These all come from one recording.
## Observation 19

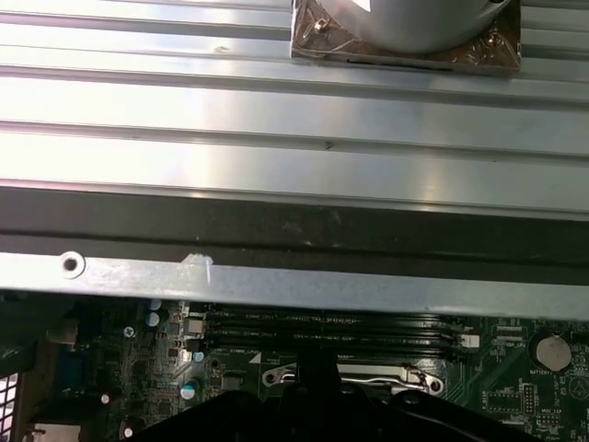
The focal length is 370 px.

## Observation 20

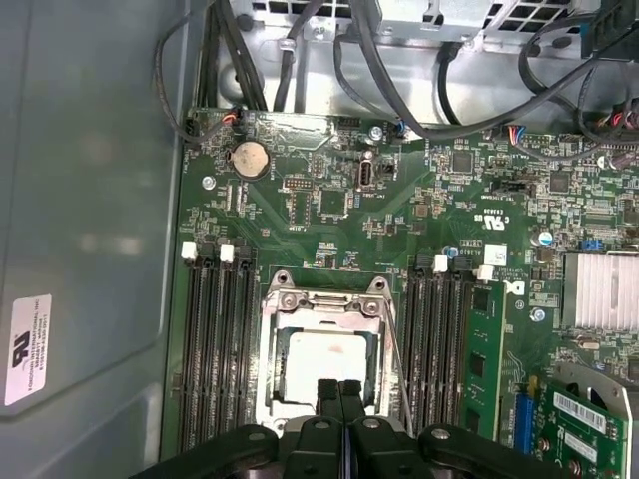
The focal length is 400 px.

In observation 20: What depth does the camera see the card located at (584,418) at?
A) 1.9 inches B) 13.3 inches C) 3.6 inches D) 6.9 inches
D
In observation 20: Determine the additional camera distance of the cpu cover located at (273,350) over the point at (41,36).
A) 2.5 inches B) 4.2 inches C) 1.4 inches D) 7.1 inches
B
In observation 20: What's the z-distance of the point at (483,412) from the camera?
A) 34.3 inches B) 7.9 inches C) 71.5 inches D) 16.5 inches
B
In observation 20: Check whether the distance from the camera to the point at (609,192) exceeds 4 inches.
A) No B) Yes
B
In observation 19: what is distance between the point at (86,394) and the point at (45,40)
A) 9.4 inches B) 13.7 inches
A
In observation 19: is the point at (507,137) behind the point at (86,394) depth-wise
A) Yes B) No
A
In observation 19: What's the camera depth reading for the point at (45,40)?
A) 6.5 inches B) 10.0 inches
B
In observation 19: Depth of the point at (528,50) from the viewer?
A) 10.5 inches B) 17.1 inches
A
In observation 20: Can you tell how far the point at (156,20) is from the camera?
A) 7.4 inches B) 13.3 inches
A
